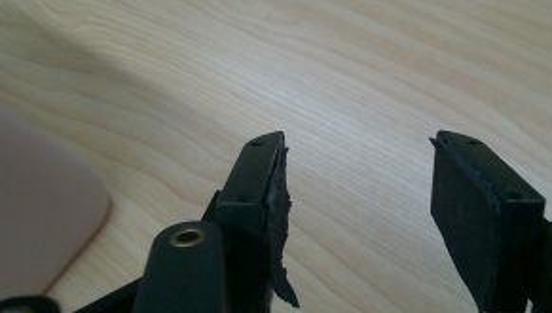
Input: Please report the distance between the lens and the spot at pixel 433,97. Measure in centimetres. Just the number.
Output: 21
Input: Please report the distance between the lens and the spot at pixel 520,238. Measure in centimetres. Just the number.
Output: 7
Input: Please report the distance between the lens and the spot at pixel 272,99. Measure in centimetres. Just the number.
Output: 24
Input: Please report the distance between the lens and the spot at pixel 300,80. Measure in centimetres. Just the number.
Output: 24
